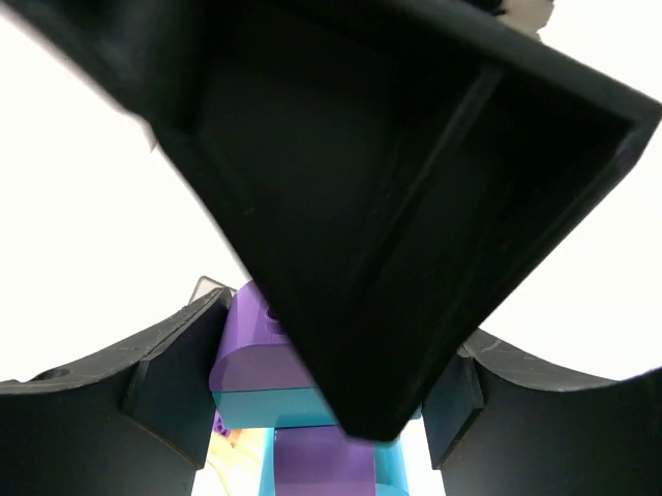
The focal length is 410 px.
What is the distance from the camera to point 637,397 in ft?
0.130

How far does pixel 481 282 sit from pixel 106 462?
7.2cm

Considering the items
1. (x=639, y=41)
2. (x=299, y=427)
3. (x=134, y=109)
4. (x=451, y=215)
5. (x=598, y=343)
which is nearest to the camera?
(x=134, y=109)

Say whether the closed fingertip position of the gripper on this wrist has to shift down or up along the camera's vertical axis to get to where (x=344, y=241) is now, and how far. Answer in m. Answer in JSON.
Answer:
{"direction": "up", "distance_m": 0.018}

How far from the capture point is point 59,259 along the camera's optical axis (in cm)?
49.8

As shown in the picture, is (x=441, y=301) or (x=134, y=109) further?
(x=441, y=301)

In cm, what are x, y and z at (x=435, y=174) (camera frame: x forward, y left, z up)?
(5.7, -1.4, 1.1)

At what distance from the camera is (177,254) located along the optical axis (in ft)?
1.664

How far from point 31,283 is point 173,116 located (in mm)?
548

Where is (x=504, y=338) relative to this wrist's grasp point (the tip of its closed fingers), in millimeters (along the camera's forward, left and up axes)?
(203, -155, -58)

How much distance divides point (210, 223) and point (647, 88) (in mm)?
474

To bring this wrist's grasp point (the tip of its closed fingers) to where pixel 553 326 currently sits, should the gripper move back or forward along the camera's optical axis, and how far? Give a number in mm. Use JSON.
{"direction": "forward", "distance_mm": 192}

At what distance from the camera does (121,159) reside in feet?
1.750

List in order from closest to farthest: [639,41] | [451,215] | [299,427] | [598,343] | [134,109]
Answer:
[134,109] < [451,215] < [299,427] < [598,343] < [639,41]

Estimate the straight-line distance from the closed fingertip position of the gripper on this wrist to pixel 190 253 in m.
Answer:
0.391

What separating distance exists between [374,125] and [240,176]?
0.071ft

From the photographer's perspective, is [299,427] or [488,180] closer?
[488,180]

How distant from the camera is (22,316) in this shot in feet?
1.568

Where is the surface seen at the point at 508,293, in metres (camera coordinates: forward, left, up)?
(0.069, -0.030, -0.007)

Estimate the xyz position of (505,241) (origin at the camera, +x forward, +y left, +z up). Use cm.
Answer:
(6.7, -2.9, 0.2)

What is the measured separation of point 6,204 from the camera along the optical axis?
0.432m

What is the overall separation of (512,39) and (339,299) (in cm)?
4.5

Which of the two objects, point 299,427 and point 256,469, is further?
point 256,469

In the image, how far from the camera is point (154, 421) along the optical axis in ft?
0.277

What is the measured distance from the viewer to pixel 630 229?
0.340 m

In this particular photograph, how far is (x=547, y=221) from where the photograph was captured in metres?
0.060

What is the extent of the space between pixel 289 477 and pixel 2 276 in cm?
48.6
